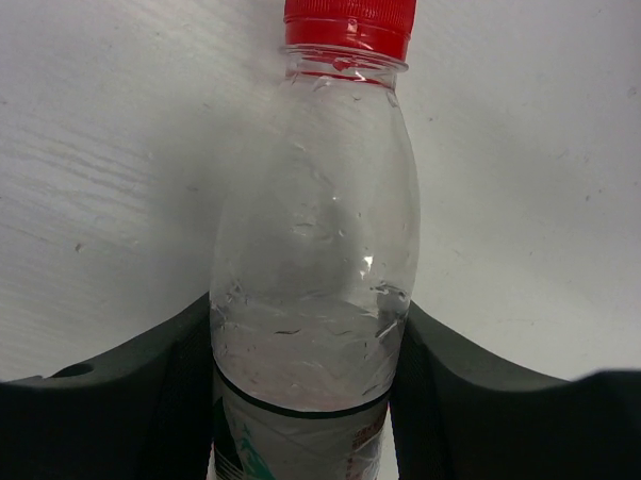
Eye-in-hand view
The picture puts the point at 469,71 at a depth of 14.4 cm.
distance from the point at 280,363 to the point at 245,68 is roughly 8.8 cm
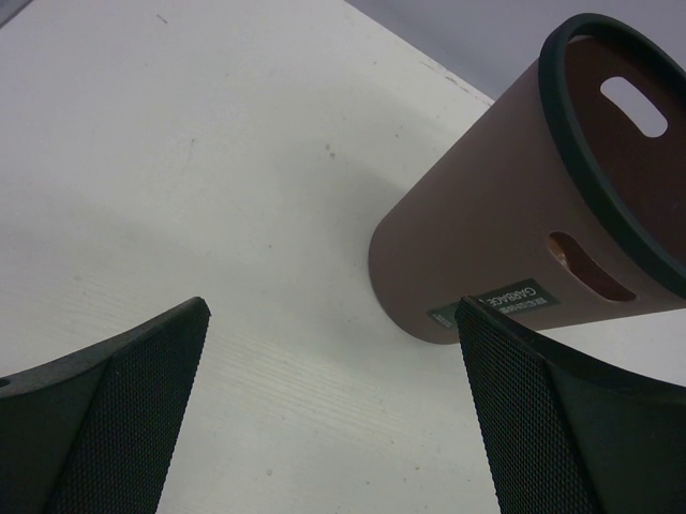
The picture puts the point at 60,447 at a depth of 8.5 cm.
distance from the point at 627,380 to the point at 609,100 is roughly 33.0 cm
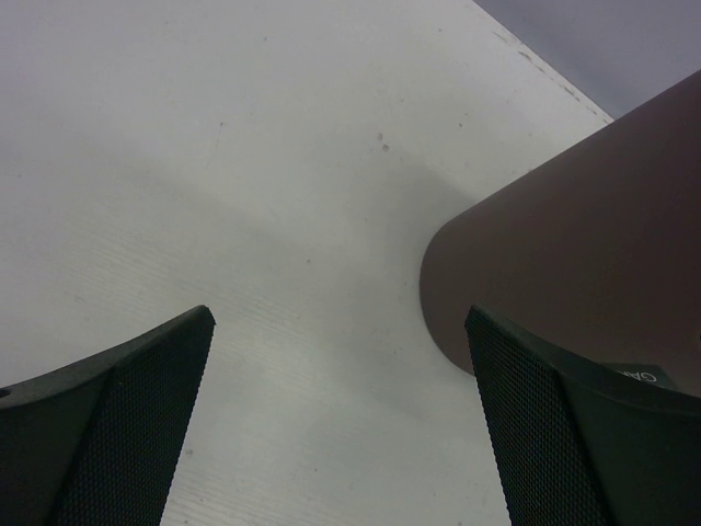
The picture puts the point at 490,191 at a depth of 42.2 cm.
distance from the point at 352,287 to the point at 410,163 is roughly 13.1 cm
